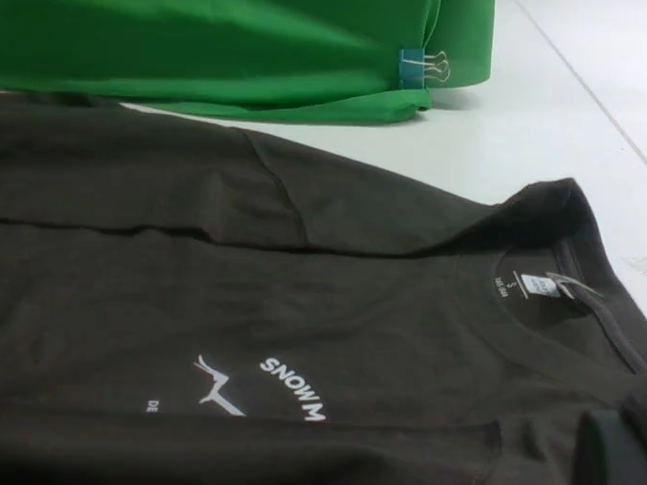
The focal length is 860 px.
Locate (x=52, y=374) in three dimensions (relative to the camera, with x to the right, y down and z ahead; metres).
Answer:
(-0.119, 0.058, 0.391)

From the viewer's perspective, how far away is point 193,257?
48.0 centimetres

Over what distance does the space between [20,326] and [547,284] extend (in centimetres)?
27.7

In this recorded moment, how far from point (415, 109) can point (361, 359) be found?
32.4 centimetres

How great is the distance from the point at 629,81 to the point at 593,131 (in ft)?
0.494

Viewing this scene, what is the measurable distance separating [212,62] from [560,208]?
0.297 meters

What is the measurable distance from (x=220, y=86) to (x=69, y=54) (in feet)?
0.364

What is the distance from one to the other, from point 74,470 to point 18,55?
1.393 feet

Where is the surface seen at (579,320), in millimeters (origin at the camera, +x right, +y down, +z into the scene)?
(138, 42, 457)

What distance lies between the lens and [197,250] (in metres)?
0.486

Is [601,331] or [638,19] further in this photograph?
[638,19]

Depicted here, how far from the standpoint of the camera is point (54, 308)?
43.2 cm

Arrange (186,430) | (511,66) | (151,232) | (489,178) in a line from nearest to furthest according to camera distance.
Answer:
(186,430) < (151,232) < (489,178) < (511,66)

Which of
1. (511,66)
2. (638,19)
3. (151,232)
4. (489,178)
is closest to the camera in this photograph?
(151,232)

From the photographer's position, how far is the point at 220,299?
1.470 feet

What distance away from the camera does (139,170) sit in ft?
1.843

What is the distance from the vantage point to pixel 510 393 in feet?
1.313

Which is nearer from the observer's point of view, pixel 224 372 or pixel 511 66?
pixel 224 372

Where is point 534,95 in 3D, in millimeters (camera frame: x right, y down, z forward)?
(188, -131, 760)

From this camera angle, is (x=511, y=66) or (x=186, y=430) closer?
(x=186, y=430)

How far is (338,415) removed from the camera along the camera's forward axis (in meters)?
0.378

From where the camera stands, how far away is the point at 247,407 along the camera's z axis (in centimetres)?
38.0

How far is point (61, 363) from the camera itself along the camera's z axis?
15.64 inches
